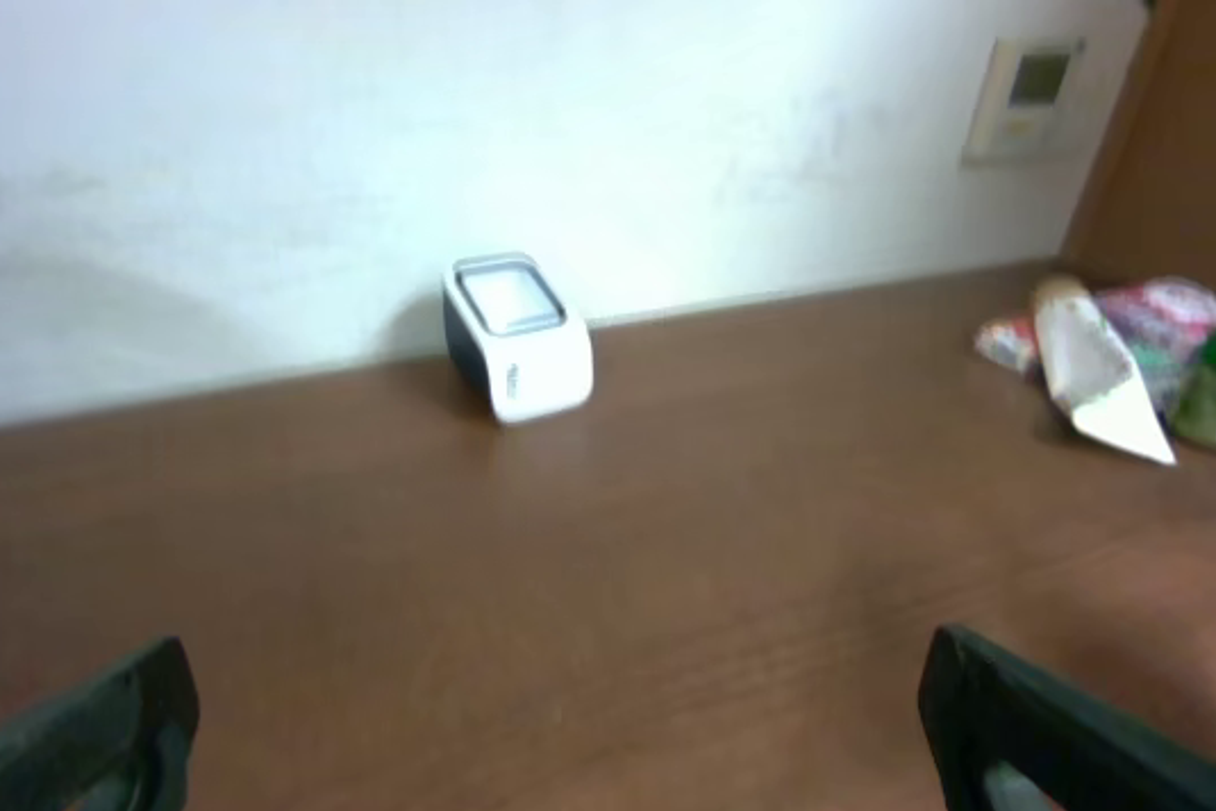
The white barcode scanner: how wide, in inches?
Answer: 4.6
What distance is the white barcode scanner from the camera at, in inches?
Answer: 22.1
